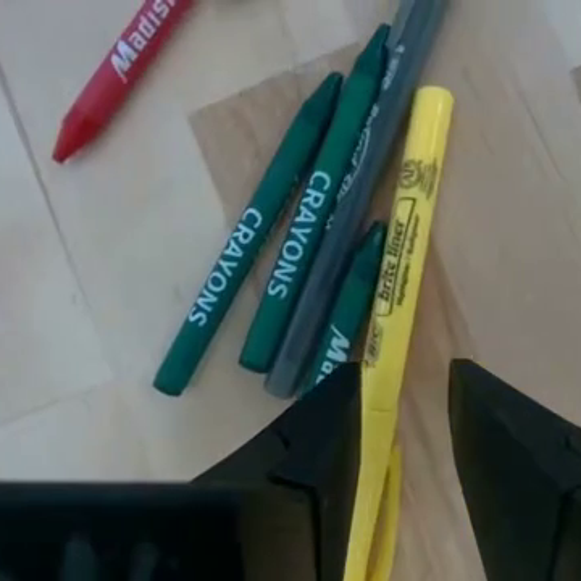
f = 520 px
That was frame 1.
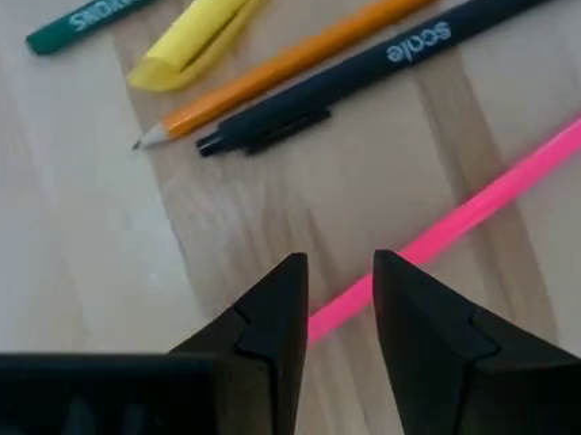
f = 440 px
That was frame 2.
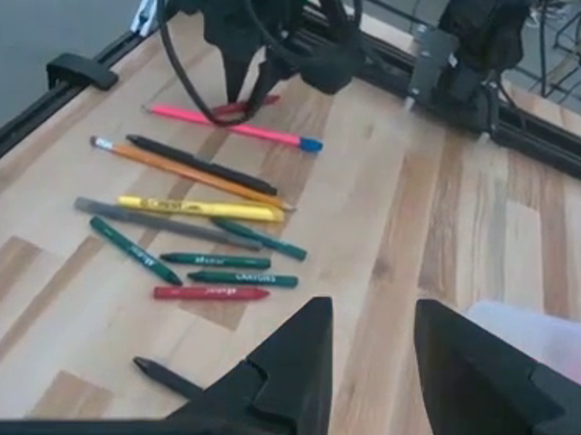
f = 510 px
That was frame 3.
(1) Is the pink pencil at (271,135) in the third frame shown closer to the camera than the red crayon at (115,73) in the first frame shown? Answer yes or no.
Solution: no
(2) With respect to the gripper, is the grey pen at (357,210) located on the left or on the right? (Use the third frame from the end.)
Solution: left
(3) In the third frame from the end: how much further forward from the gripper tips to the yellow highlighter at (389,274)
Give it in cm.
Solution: roughly 2.1cm
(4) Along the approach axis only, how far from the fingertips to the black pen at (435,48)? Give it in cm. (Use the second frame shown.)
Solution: roughly 3.8cm
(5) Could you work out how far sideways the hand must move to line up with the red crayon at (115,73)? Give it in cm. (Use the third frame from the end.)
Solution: left: 7.1cm
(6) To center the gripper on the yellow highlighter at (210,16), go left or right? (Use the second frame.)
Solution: left
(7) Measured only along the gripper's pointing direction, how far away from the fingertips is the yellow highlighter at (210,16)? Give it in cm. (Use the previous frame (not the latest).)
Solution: roughly 5.1cm
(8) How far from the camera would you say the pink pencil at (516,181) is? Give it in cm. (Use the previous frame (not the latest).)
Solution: roughly 12.7cm
